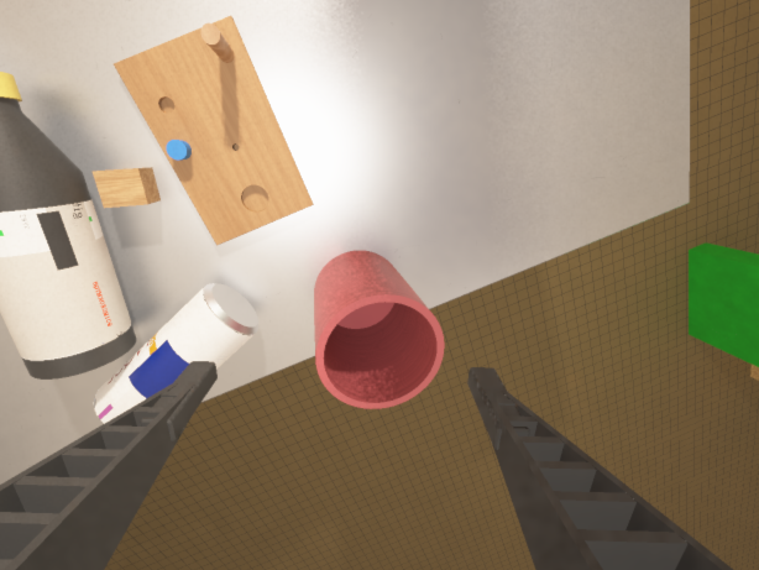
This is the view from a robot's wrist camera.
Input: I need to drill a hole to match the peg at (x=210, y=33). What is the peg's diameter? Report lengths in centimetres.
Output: 1 centimeter
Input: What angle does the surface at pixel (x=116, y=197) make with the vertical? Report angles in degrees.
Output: 90°
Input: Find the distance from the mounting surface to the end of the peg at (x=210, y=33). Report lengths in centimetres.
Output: 4 centimeters
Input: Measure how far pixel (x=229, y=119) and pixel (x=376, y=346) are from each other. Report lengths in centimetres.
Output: 20 centimeters
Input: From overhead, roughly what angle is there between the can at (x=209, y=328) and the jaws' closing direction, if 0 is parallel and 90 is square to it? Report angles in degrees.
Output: 42°
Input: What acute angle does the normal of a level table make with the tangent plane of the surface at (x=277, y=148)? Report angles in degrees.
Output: 90°
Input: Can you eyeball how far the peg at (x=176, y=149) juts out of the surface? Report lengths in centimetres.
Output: 1 centimeter
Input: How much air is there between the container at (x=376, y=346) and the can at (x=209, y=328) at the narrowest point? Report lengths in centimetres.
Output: 5 centimeters
